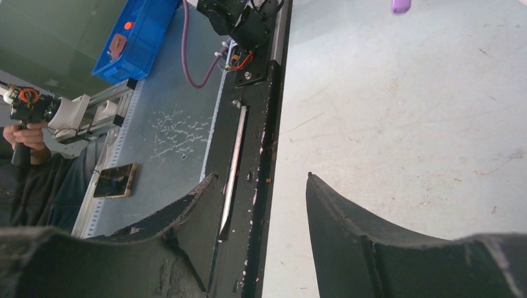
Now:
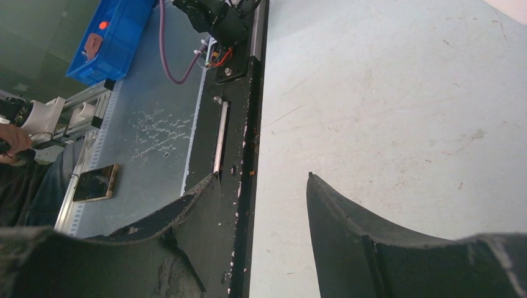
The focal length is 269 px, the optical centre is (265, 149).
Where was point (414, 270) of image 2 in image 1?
on the gripper
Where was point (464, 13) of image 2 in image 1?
[505, 19]
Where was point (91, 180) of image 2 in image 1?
[111, 178]
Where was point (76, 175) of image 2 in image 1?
[98, 171]
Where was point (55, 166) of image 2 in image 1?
[79, 161]
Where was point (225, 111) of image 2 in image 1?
[243, 115]
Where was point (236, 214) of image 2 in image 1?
[250, 222]
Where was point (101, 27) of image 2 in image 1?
[126, 27]
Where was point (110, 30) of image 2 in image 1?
[134, 31]
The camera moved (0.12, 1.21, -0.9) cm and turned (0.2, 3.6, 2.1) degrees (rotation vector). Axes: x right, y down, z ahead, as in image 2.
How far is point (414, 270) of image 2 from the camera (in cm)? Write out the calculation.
In image 1: it moves with the camera, so can't triangulate
Depth by eye ≈ 4.9 cm
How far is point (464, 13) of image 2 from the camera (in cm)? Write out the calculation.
In image 1: (505, 19)
Lens distortion: small
Corrected for the turn = (505, 19) rotated by (-0.2, -3.6, -2.1) degrees = (471, 19)
Parallax in x = 471 - 464 = 7 px, too small to triangulate
Depth by eye ≈ 31.8 cm
